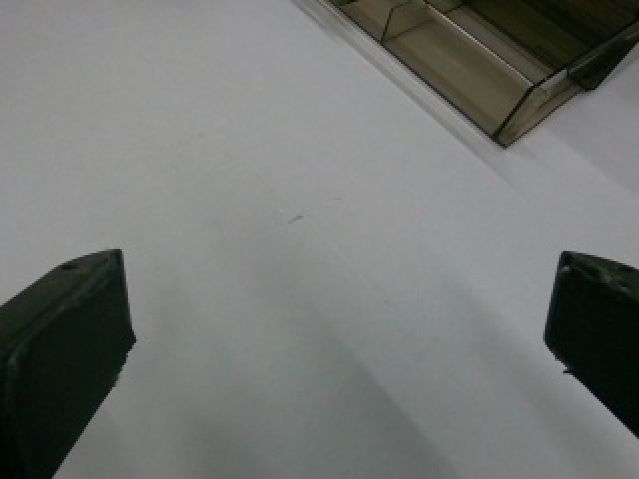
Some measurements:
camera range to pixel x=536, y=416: 0.132 m
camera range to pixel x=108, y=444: 0.107 m
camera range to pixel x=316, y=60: 0.198 m
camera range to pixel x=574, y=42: 0.223 m
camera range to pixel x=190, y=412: 0.114 m
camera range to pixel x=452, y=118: 0.194 m
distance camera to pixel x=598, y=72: 0.216 m
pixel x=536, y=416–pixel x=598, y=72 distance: 0.173 m
